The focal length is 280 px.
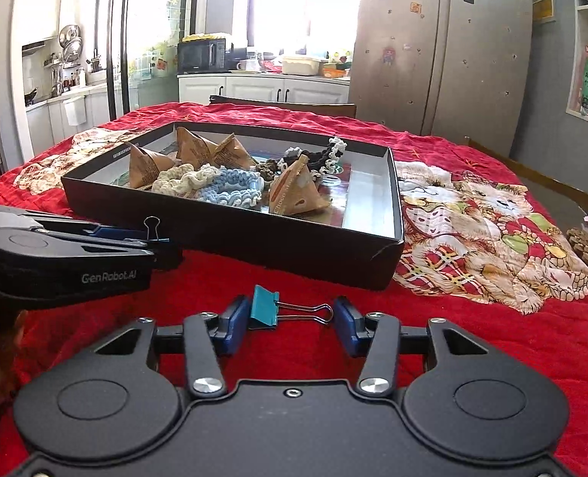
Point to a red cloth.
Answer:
[469,325]

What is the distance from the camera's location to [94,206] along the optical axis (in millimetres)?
213

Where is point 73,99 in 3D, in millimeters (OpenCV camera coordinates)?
(-2233, -1403, 1970)

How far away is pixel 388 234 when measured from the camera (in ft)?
0.68

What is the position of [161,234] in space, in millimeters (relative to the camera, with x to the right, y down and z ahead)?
(-103, -3, 204)

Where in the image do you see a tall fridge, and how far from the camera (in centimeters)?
(438, 62), 103.8 centimeters

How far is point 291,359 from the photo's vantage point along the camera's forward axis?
0.459 feet

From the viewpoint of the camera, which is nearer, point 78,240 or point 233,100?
point 78,240

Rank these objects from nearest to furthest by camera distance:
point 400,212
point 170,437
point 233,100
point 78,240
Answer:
point 170,437, point 78,240, point 400,212, point 233,100

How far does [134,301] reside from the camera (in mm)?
159

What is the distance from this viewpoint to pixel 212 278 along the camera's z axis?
18.4 cm

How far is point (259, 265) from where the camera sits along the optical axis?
19.6 cm

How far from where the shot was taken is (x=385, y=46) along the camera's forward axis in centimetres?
108.7

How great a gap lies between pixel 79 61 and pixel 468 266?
443.0 centimetres

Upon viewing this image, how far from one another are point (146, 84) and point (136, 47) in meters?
0.34

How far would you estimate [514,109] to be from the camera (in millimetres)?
998

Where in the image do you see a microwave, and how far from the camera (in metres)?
[204,57], 1.735 metres

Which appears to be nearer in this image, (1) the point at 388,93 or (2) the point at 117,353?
(2) the point at 117,353

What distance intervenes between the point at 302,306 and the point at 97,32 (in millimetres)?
4252

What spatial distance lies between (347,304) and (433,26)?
1.46 meters

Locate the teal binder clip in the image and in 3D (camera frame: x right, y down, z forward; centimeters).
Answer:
(264, 307), at (-1.7, 4.0, 16.0)
